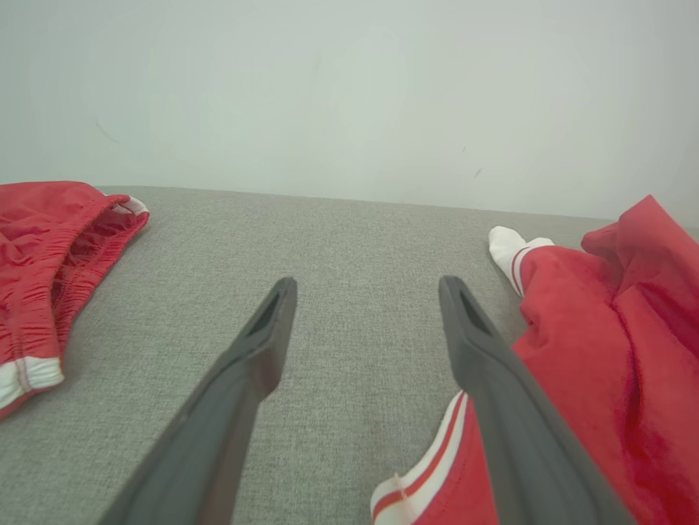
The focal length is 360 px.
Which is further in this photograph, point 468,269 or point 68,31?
point 68,31

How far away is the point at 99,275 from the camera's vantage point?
0.261 metres

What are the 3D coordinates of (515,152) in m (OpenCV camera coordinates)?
(0.273, -0.182, 0.573)

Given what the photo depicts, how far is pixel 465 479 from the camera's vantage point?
14.4cm

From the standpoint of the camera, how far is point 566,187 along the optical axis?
1.975 ft

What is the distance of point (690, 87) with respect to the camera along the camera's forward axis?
0.516 metres

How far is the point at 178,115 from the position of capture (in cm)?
54.6

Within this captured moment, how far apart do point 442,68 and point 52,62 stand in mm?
558

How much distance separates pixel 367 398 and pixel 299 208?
9.93 inches

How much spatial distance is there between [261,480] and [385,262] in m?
0.187

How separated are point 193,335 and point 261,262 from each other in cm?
8.5

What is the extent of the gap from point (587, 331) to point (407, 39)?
0.463 meters

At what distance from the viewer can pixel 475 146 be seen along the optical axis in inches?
22.40

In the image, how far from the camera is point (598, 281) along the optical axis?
0.257 m

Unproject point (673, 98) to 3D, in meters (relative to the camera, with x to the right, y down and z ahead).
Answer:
(0.515, -0.261, 0.526)

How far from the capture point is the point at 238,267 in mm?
282

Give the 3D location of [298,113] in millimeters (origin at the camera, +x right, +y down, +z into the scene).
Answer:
(-76, -226, 544)

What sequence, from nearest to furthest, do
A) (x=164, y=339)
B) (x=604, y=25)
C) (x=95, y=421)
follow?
(x=95, y=421)
(x=164, y=339)
(x=604, y=25)

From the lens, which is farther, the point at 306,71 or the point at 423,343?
the point at 306,71

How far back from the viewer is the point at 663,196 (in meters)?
0.607

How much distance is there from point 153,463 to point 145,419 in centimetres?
14.5

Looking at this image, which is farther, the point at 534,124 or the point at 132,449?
the point at 534,124

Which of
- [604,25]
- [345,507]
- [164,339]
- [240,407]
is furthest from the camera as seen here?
[604,25]
